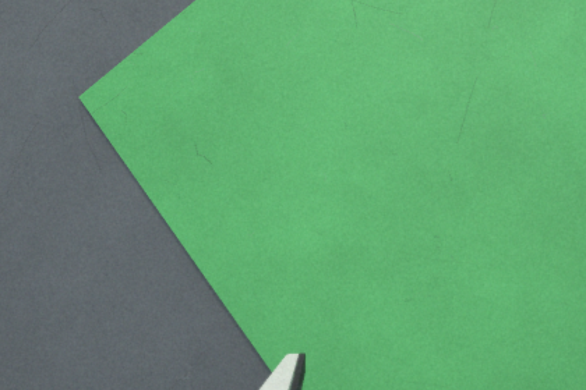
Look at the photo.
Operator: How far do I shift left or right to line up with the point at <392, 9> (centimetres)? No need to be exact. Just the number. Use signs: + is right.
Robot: -2
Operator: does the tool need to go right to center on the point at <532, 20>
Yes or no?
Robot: Yes.
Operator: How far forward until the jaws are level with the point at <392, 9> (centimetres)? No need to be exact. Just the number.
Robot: 10
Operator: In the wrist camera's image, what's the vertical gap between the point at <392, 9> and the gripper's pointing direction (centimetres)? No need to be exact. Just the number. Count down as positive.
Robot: -7
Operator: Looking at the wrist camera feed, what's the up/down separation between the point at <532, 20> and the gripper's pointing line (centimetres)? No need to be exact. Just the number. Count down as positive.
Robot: -7
